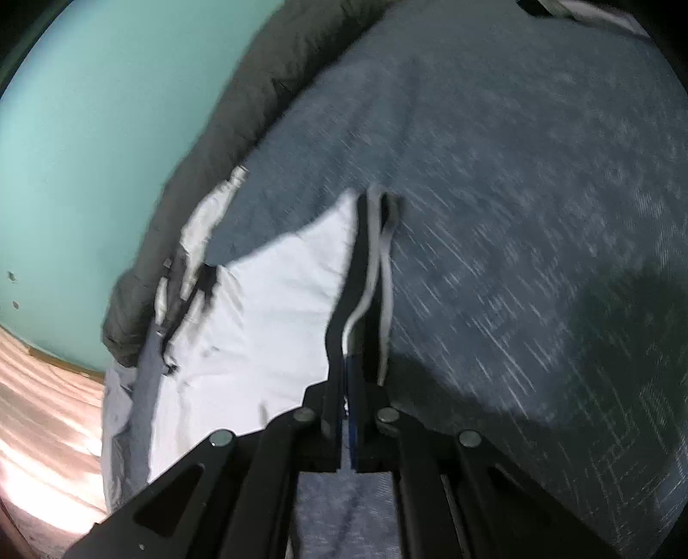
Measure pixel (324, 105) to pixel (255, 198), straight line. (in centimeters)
20.2 centimeters
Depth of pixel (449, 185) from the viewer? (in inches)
5.2 inches
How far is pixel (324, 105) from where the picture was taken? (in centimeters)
36.7 centimeters
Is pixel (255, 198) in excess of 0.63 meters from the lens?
no
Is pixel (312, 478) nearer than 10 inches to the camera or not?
yes
